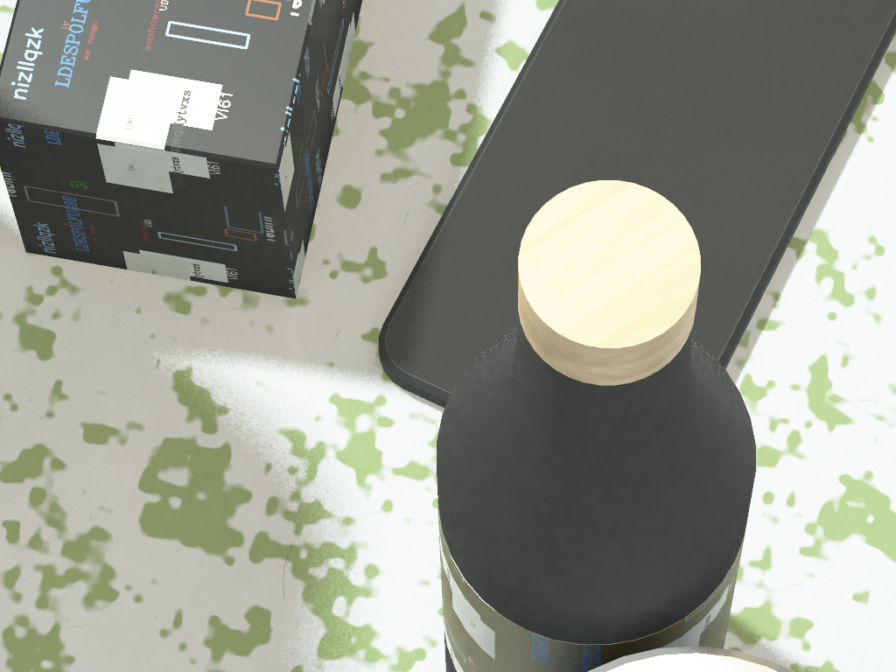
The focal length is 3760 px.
Q1. Determine whether the bottle seen at (593, 452) is positioned farther from the camera than the surface at (461, 647). (Y/N)
A1. N

Q2. How far is the surface at (461, 647) to the bottle seen at (593, 452)?
A2. 12.1 cm

Q3. Camera-to-surface at (244, 91) range?
A3. 80.3 cm

Q4. Range to the surface at (86, 89)?
A4. 80.4 cm

Q5. what is distance of the surface at (151, 227) to the camera
A5. 84.1 cm

